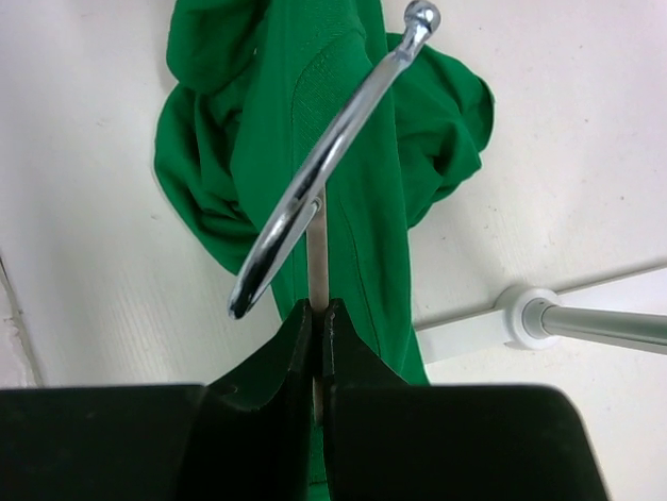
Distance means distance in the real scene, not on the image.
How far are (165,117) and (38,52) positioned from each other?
0.364ft

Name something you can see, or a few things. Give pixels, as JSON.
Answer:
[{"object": "hanger", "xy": [317, 239]}]

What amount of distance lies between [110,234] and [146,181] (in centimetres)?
5.1

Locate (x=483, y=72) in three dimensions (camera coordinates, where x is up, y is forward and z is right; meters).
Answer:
(0.170, 0.399, 0.143)

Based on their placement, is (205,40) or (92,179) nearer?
(205,40)

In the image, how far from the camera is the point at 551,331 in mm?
343

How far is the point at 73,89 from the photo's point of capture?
0.334 metres

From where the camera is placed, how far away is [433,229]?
1.257 feet

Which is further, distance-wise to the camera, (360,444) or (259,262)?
(259,262)

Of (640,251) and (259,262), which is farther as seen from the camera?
(640,251)

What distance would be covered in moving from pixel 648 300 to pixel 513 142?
0.675 feet

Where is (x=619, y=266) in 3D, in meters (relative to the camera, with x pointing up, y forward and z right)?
(-0.016, 0.418, 0.290)

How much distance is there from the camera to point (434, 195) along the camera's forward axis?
36.2 cm

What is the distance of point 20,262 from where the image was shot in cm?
32.1

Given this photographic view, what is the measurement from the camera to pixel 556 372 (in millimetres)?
400

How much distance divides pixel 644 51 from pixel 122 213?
53.4cm

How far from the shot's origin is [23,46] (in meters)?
0.329

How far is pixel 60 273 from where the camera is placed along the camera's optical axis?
1.067 feet
